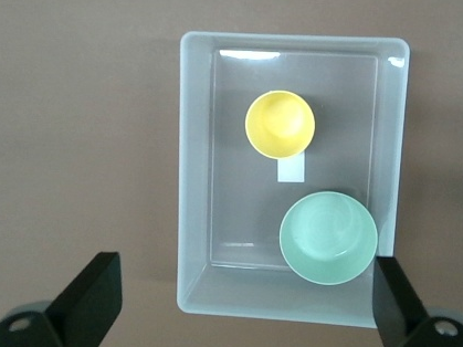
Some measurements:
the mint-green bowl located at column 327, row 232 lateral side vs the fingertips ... right
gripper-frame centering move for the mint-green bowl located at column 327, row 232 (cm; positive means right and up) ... (8.0, -12.5)
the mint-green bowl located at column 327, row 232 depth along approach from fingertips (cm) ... 39.9
